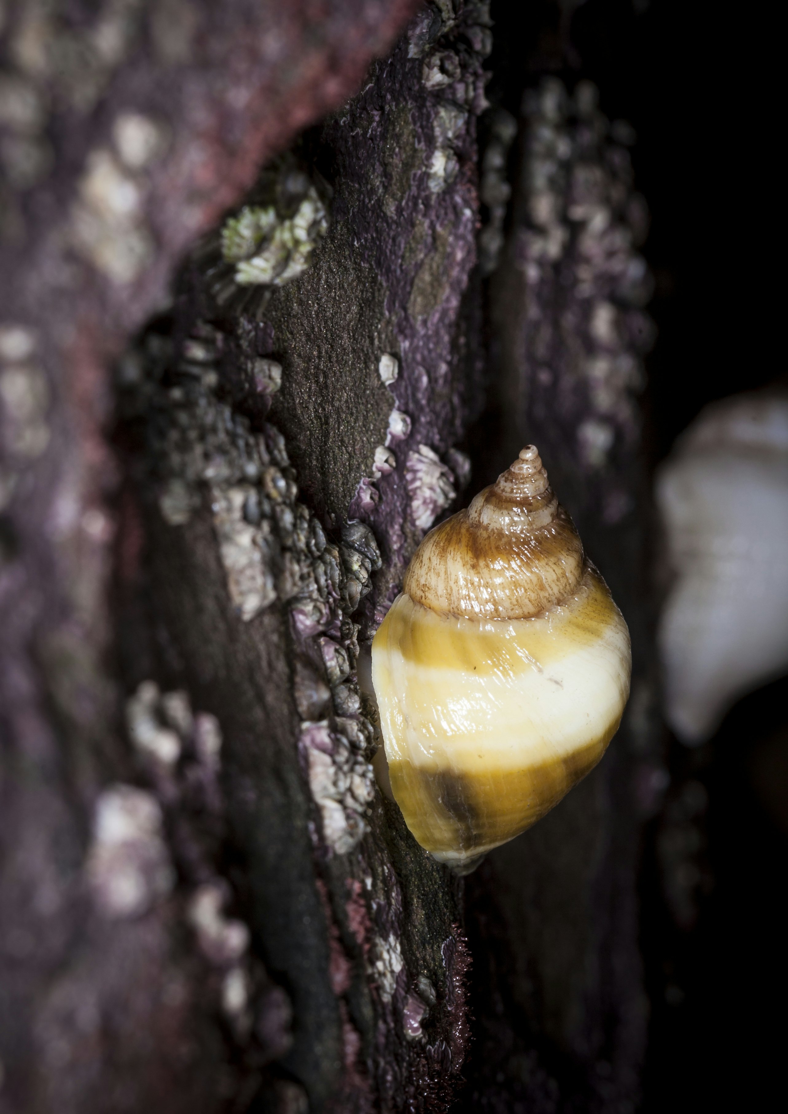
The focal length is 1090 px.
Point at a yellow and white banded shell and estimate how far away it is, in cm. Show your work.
Location: (496, 670)
Edge pixels: (459, 870), (533, 446)
Apparent size = sqrt((533 - 459)^2 + (870 - 446)^2) = 430 px
Physical size ≈ 2.8 cm
Depth = focal length * physical size / apparent size = 1090 * 2.8 / 430 = 7.1 cm
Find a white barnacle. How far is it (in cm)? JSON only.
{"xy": [127, 854], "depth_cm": 5.4}
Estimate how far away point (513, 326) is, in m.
0.097
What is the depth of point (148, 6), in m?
0.050
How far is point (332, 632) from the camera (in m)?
0.071
